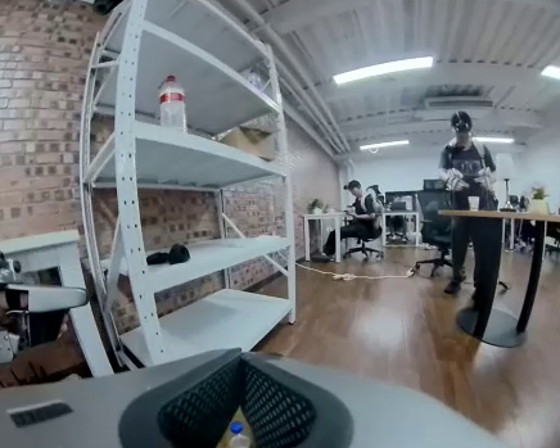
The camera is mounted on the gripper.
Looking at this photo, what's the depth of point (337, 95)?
2.960 m
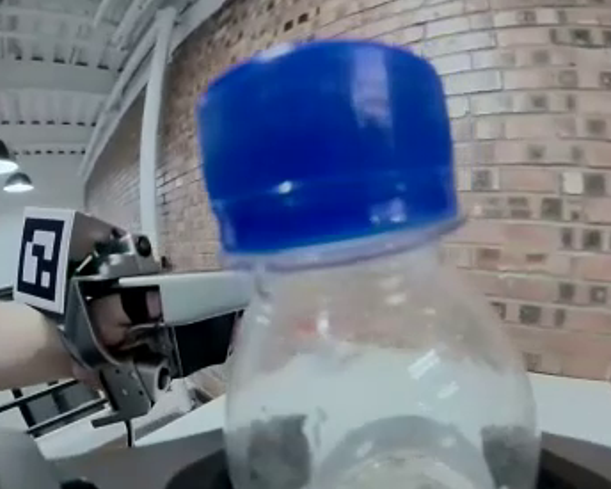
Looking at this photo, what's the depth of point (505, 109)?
0.474 m
